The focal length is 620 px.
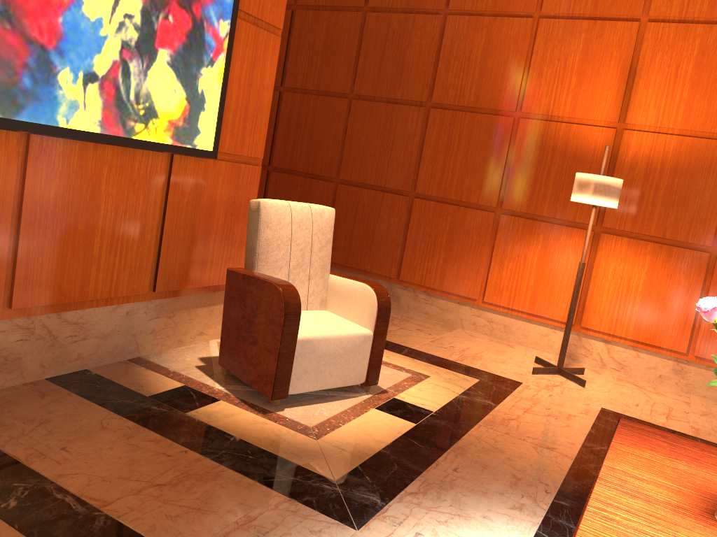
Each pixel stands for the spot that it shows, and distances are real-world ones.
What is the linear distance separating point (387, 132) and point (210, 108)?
8.43ft

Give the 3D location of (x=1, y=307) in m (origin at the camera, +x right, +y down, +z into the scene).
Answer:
(-1.50, 0.27, 2.60)

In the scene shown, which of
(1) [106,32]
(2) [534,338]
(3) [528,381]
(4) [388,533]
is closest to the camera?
(4) [388,533]

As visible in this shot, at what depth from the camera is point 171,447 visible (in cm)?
246

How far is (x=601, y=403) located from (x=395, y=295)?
2.19m

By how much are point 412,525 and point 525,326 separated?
10.5 ft

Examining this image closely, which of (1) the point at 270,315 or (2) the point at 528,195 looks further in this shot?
(2) the point at 528,195

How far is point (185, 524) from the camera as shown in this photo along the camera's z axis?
1.98 metres

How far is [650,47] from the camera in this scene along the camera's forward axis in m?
4.61

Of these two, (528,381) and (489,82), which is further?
(489,82)

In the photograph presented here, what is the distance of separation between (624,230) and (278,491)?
3517 mm

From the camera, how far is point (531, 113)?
5.05 m

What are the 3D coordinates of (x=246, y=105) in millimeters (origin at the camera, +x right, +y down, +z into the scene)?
(-662, -818, 3678)

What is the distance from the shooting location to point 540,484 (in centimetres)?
269

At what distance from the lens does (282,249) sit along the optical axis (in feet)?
11.1

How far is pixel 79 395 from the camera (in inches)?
110

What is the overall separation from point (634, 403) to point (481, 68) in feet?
9.46

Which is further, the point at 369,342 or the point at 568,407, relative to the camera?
the point at 568,407

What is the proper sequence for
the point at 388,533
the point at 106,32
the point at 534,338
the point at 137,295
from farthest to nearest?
1. the point at 534,338
2. the point at 137,295
3. the point at 106,32
4. the point at 388,533

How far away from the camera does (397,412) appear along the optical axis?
10.6ft

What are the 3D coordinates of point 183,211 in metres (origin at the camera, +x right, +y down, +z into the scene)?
(-0.96, -0.18, 3.40)

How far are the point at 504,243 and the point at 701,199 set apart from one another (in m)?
1.47

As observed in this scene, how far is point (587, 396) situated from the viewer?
407 cm
